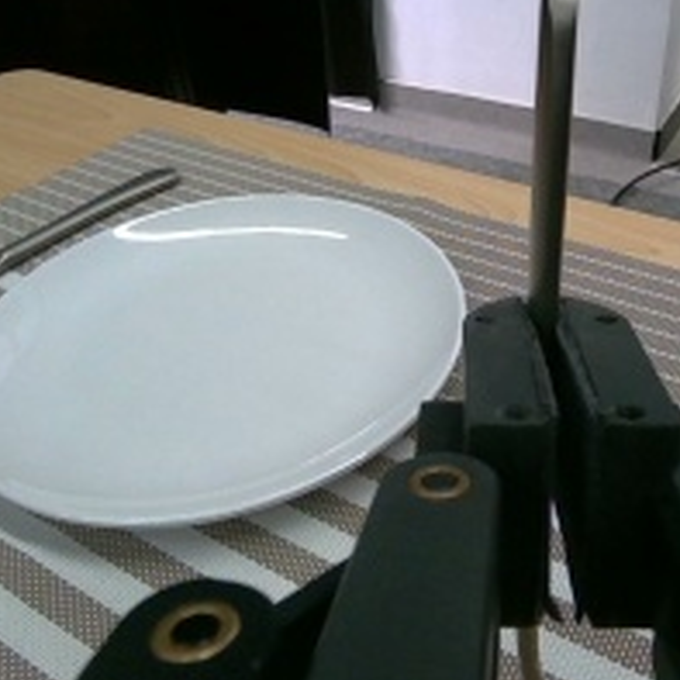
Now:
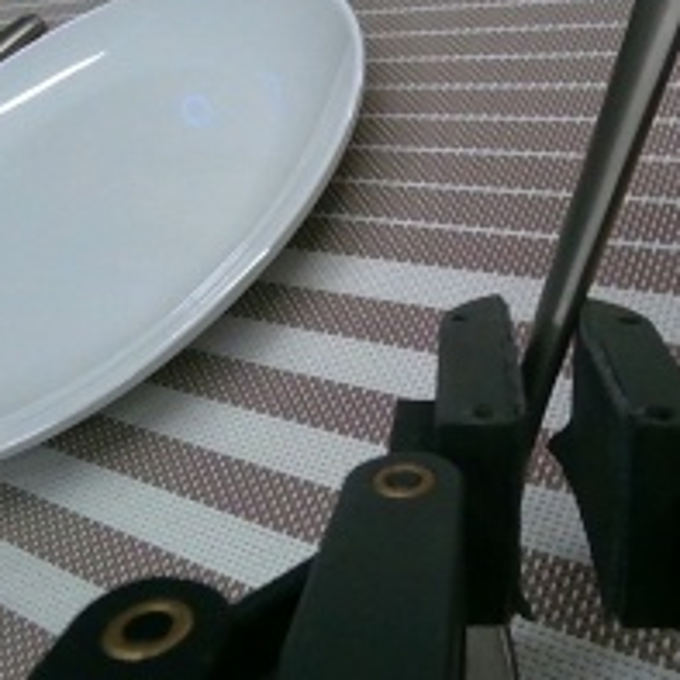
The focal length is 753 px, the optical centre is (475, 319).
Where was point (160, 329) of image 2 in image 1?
[312, 466]
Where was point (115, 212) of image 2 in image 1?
[251, 361]
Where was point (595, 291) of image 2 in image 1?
hidden
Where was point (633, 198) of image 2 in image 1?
hidden
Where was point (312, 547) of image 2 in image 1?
hidden
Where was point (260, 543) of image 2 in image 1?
hidden
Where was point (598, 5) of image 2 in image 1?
hidden
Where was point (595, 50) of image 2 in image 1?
hidden
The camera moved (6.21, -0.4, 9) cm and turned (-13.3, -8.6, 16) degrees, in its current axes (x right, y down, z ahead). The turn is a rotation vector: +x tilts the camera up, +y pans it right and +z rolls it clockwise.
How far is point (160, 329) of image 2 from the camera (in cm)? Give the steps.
Match in image 1: (312, 466)
Lens distortion: small
Without the rotation = (312, 466) rotated by (13.3, 8.6, -16) degrees = (450, 312)
Parallax in x = 450 - 160 = 290 px
Pixels from centre = 450 - 475 = -25 px
Depth = (focal length · move right - pixels from centre · move ahead) / parallax = (753 · 6.21 - (-25) · 9) / 290 = (4676.13 - (-225)) / 290 = 4901.13 / 290 = 16.9 cm
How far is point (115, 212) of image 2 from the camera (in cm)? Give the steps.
Match in image 1: (251, 361)
Lens distortion: small
Without the rotation = (251, 361) rotated by (13.3, 8.6, -16) degrees = (363, 232)
Parallax in x = 363 - 115 = 248 px
Pixels from centre = 363 - 475 = -112 px
Depth = (focal length · move right - pixels from centre · move ahead) / parallax = (753 · 6.21 - (-112) · 9) / 248 = (4676.13 - (-1008)) / 248 = 5684.13 / 248 = 22.9 cm
